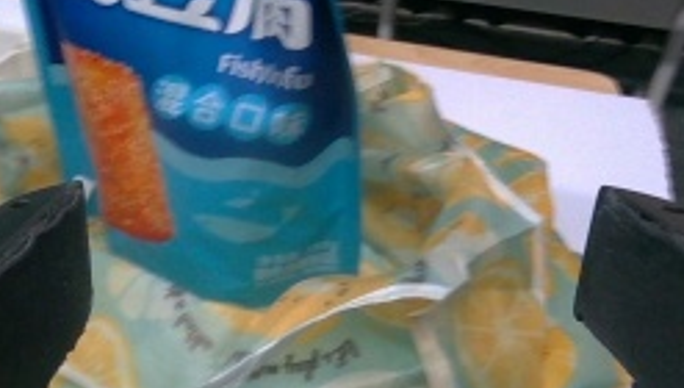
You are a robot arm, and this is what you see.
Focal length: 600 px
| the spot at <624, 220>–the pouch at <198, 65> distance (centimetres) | 15.2 |
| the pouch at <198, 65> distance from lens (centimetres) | 20.3 |
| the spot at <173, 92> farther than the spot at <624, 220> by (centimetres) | 11.6 |
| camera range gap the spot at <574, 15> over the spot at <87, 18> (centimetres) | 146.2 |
